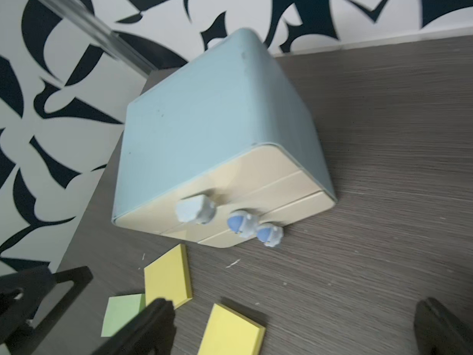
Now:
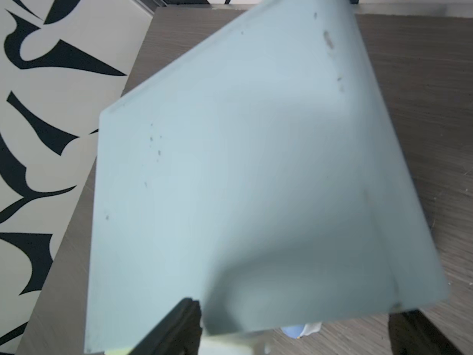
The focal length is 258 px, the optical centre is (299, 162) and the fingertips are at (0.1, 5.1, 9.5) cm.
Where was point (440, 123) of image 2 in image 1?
[339, 107]
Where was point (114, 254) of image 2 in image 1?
[137, 168]
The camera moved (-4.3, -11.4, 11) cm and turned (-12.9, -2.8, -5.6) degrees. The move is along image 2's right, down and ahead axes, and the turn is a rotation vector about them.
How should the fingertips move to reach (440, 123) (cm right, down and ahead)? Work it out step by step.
Match in image 1: (339, 107)
Lens distortion: small
Without the rotation = (339, 107) rotated by (12.9, 2.8, 5.6) degrees = (364, 47)
Parallax in x = 364 − 440 = -76 px
Pixels from centre = 364 − 299 = 65 px
Depth = (focal length × move right − pixels from centre × move ahead) ÷ parallax = (258 × (-4.3) − 65 × 11) ÷ (-76) = (-1109.4 − 715) ÷ (-76) = -1824.4 ÷ (-76) = 24.0 cm
Right of the camera ≈ 13.3 cm
Down from the camera ≈ -3.4 cm
From the fingertips = (right, down, depth) − fingertips = (13.3, -3.4, 24.0) − (0.1, 5.1, 9.5) = (13.2, -8.5, 14.5) cm
Between the fingers? no
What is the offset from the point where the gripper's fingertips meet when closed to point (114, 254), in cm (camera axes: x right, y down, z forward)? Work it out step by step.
Match in image 1: (137, 168)
Lens distortion: small
Without the rotation = (137, 168) rotated by (12.9, 2.8, 5.6) degrees = (153, 95)
Parallax in y = 95 − 254 = -159 px
Pixels from centre = 95 − 162 = -67 px
Depth = (focal length × move down − pixels from centre × move ahead) ÷ parallax = (258 × (-11.4) − (-67) × 11) ÷ (-159) = (-2941.2 − (-737)) ÷ (-159) = -2204.2 ÷ (-159) = 13.9 cm
Right of the camera ≈ -10.0 cm
Down from the camera ≈ 4.6 cm
From the fingertips = (right, down, depth) − fingertips = (-10.0, 4.6, 13.9) − (0.1, 5.1, 9.5) = (-10.1, -0.5, 4.4) cm
Between the fingers? no
